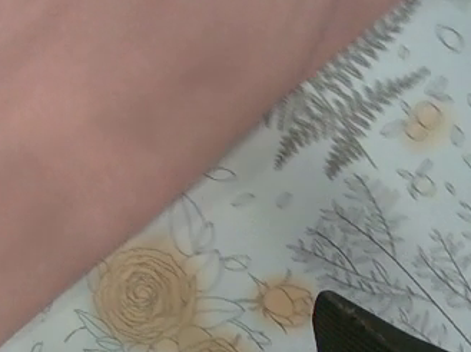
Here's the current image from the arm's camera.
left or right from the jaws to the pink cloth near x=113, y=29: left
gap fingertips the floral table covering near x=431, y=182 (cm): 11.5
remaining fingertip advance to the pink cloth near x=113, y=29 (cm): 12.2
